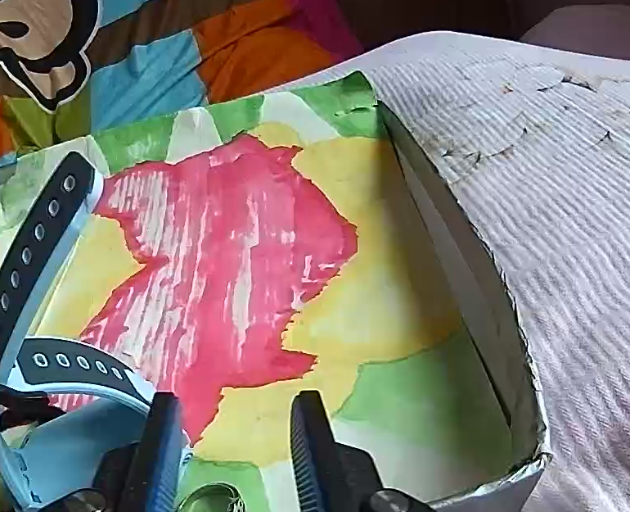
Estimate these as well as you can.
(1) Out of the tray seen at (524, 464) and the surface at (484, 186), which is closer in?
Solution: the tray seen at (524, 464)
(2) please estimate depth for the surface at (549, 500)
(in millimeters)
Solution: approximately 110 millimeters
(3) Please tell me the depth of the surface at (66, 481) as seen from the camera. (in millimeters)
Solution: approximately 116 millimeters
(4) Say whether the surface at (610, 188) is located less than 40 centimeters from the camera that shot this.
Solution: yes
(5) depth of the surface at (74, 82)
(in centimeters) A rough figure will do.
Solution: approximately 108 centimeters
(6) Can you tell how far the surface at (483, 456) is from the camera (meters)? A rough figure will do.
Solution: approximately 0.13 meters
